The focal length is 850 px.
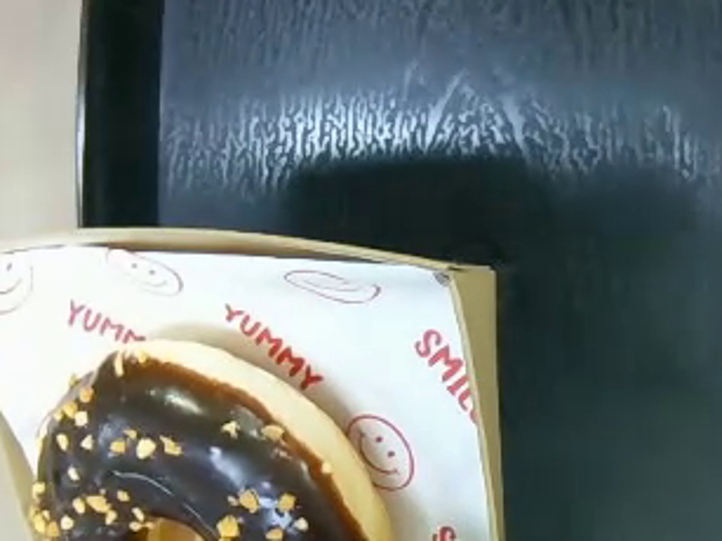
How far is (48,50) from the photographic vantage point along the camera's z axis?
305 mm

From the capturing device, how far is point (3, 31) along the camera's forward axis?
308 mm

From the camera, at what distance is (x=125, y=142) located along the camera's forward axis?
0.946 ft

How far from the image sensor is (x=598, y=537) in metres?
0.286

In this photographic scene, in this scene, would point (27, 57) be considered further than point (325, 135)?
Yes

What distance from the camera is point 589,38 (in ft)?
0.840

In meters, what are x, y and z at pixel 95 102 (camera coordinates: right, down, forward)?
(-0.090, -0.058, 0.276)

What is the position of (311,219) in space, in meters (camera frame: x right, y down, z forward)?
(-0.017, -0.017, 0.288)

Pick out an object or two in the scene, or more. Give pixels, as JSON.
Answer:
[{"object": "box wall", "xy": [483, 372]}]

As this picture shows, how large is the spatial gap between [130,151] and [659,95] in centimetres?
17.7

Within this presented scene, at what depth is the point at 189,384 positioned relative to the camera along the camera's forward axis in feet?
0.477

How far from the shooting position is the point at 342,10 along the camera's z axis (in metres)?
0.272

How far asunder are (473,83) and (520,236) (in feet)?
0.170

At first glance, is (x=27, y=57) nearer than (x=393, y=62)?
No

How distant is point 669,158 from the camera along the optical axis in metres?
0.257

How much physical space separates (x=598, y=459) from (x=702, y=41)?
0.146 m

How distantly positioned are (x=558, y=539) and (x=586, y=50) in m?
0.171
